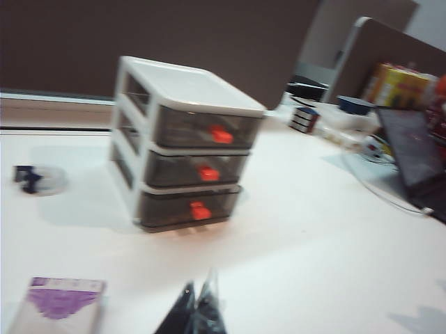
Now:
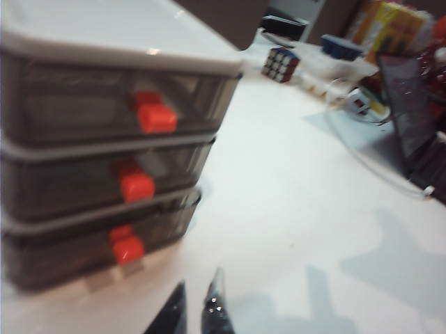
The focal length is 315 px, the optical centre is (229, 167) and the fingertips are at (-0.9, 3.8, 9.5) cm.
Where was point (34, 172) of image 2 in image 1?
[161, 162]
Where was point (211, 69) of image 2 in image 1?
[248, 113]
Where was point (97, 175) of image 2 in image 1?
[188, 167]
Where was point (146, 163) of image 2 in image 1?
[212, 166]
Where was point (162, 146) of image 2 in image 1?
[220, 155]
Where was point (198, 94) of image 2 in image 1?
[239, 130]
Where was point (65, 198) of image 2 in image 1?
[172, 177]
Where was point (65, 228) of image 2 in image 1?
[170, 195]
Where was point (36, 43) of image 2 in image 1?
[173, 101]
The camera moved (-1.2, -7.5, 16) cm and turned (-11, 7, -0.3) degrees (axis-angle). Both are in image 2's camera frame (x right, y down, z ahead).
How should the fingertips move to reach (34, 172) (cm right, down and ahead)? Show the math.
Match in image 1: (161, 162)
Lens distortion: small
Without the rotation = (161, 162) rotated by (11, -7, 0.3) degrees = (117, 99)
Disparity in x = 117 - 34 = 83 px
Pixels from centre = 117 - 229 = -112 px
Depth = (focal length * move right - pixels from centre * move ahead) / disparity = (315 * (-1.2) - (-112) * 16) / 83 = (-378 - (-1792)) / 83 = 1414 / 83 = 17.0 cm
Right of the camera = (x - centre x) * depth / focal length = (34 - 229) * 17.0 / 315 = -10.5 cm
Down from the camera = (y - centre y) * depth / focal length = (172 - 167) * 17.0 / 315 = 0.3 cm
From the fingertips = (right, down, depth) - fingertips = (-10.5, 0.3, 17.0) - (-0.9, 3.8, 9.5) = (-9.6, -3.5, 7.5) cm
If I closed now, would that point be between the fingertips? no
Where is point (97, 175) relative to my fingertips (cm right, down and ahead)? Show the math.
Match in image 1: (188, 167)
Lens distortion: small
Without the rotation = (188, 167) rotated by (11, -7, 0.3) degrees = (147, 105)
Disparity in y = 105 - 175 = -70 px
Pixels from centre = 105 - 167 = -62 px
Depth = (focal length * move down - pixels from centre * move ahead) / disparity = (315 * (-7.5) - (-62) * 16) / (-70) = (-2362.5 - (-992)) / (-70) = -1370.5 / (-70) = 19.6 cm
Right of the camera = (x - centre x) * depth / focal length = (97 - 229) * 19.6 / 315 = -8.2 cm
Down from the camera = (y - centre y) * depth / focal length = (175 - 167) * 19.6 / 315 = 0.5 cm
From the fingertips = (right, down, depth) - fingertips = (-8.2, 0.5, 19.6) - (-0.9, 3.8, 9.5) = (-7.3, -3.3, 10.1) cm
If I closed now, would that point be between the fingertips? no
